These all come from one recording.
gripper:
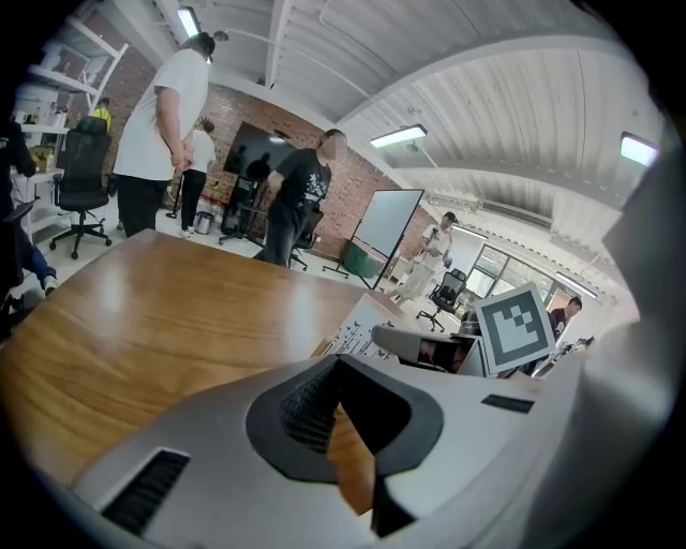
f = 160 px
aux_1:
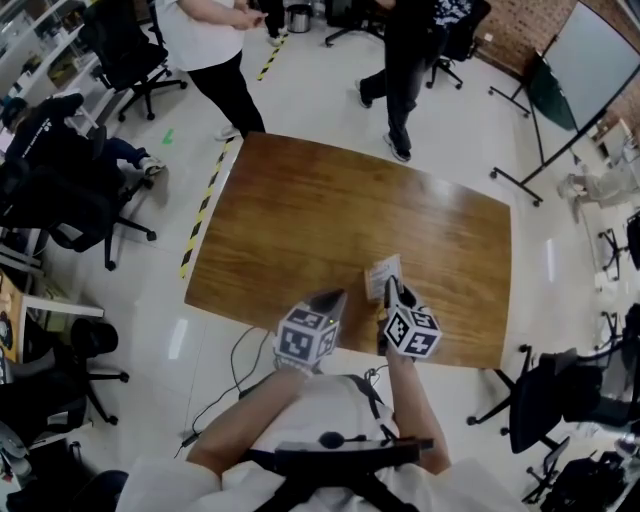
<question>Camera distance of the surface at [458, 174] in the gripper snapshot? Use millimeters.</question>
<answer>The camera sees the surface at [458, 174] in the gripper snapshot at a depth of 2622 millimeters.</answer>
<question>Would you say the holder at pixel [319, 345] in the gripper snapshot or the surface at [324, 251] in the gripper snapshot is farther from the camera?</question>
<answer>Depth comparison of the holder at pixel [319, 345] in the gripper snapshot and the surface at [324, 251] in the gripper snapshot: the farther is the surface at [324, 251] in the gripper snapshot.</answer>
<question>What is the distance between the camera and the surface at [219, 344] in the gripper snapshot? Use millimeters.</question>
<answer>The estimated depth of the surface at [219, 344] in the gripper snapshot from the camera is 200 millimeters.</answer>
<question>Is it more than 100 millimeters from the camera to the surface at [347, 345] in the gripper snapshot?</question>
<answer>yes</answer>
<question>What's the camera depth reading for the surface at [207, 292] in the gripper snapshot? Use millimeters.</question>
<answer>From the look of it, the surface at [207, 292] in the gripper snapshot is 278 millimeters from the camera.</answer>
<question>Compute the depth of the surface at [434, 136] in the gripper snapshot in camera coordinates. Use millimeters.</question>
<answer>The range from the camera to the surface at [434, 136] in the gripper snapshot is 1991 millimeters.</answer>
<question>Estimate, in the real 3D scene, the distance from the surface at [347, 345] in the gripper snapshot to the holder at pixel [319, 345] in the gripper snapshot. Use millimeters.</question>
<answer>The 3D distance between the surface at [347, 345] in the gripper snapshot and the holder at pixel [319, 345] in the gripper snapshot comes to 49 millimeters.</answer>
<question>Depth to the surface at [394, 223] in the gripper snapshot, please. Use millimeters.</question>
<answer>From the lens, the surface at [394, 223] in the gripper snapshot is about 1915 millimeters away.</answer>
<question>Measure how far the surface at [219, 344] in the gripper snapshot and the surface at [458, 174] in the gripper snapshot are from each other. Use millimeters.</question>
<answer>Measured in 3D, the distance from the surface at [219, 344] in the gripper snapshot to the surface at [458, 174] in the gripper snapshot is 4131 millimeters.</answer>
